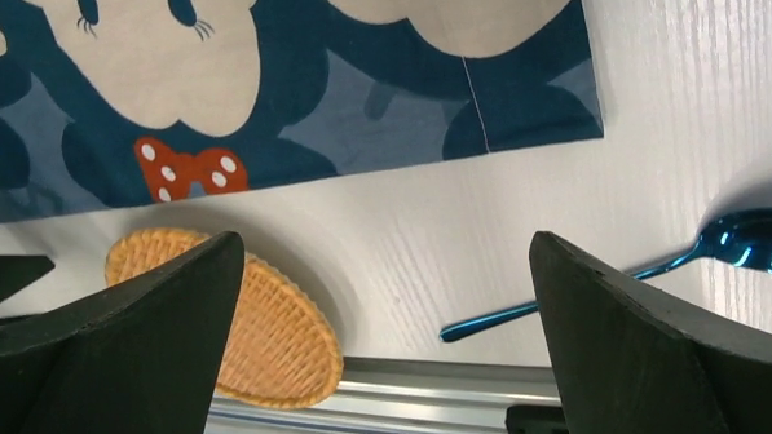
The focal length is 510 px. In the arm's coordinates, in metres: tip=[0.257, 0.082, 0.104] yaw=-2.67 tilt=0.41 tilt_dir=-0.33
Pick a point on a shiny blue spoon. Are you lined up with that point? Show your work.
Shiny blue spoon: pixel (762, 239)
Where the gripper would land: (448, 108)
Offset right in the image ~ 0.132 m
Offset up in the image ~ -0.031 m
Image right, in the arm's axes = (cos(yaw), sin(yaw)) = (cos(-2.67), sin(-2.67)) = (-0.891, -0.454)
Image up, in the arm's axes = (-sin(yaw), cos(yaw)) = (0.454, -0.891)
Move = offset right * image right + offset up * image up = 0.132 * (-0.891, -0.454) + (-0.031) * (0.454, -0.891) = (-0.132, -0.032) m
New position = tip + move = (0.257, 0.082) + (-0.132, -0.032) = (0.125, 0.050) m
Distance to move = sqrt((-0.132)**2 + (-0.032)**2) = 0.136 m
Lined up (within 0.02 m)? 0.136 >= 0.02, so no
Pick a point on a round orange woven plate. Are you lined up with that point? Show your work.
Round orange woven plate: pixel (282, 359)
Where the gripper would land: (448, 108)
Offset right in the image ~ -0.106 m
Offset up in the image ~ -0.215 m
Image right, in the arm's axes = (cos(yaw), sin(yaw)) = (cos(-2.67), sin(-2.67)) = (-0.891, -0.454)
Image up, in the arm's axes = (-sin(yaw), cos(yaw)) = (0.454, -0.891)
Move = offset right * image right + offset up * image up = -0.106 * (-0.891, -0.454) + (-0.215) * (0.454, -0.891) = (-0.003, 0.240) m
New position = tip + move = (0.257, 0.082) + (-0.003, 0.240) = (0.254, 0.322) m
Distance to move = sqrt((-0.003)**2 + 0.240**2) = 0.240 m
Lined up (within 0.02 m)? 0.240 >= 0.02, so no
